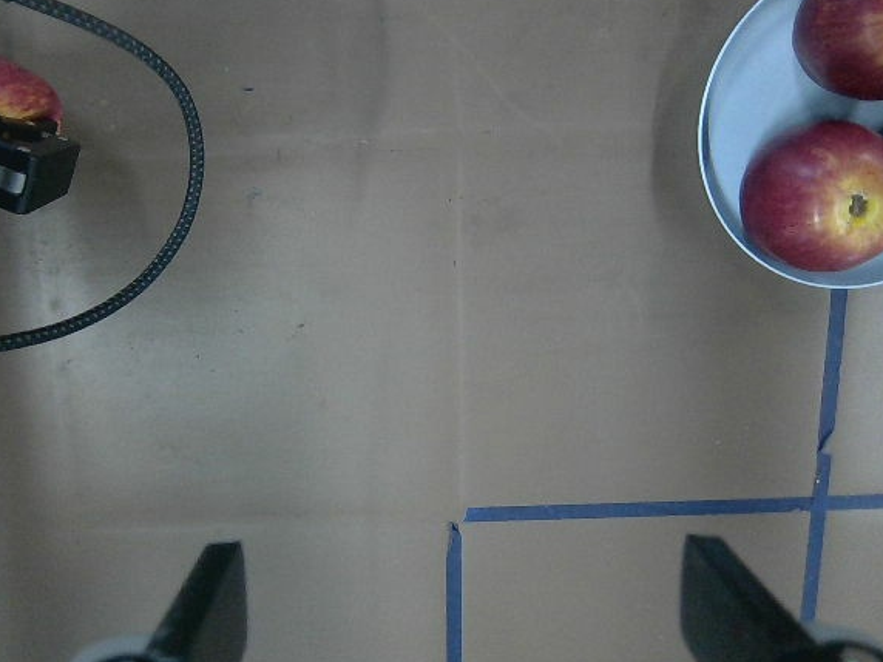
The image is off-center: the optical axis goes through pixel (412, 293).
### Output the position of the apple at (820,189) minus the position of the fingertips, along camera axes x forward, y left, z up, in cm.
(19.6, -19.3, 11.2)

